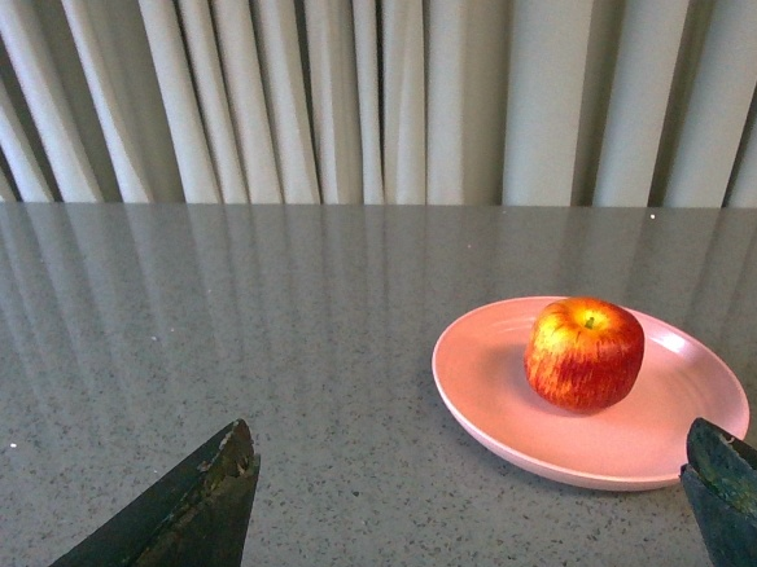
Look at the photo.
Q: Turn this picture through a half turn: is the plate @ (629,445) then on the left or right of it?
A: left
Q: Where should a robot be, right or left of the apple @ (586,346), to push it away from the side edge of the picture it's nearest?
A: right
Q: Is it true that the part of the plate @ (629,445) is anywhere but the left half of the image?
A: yes
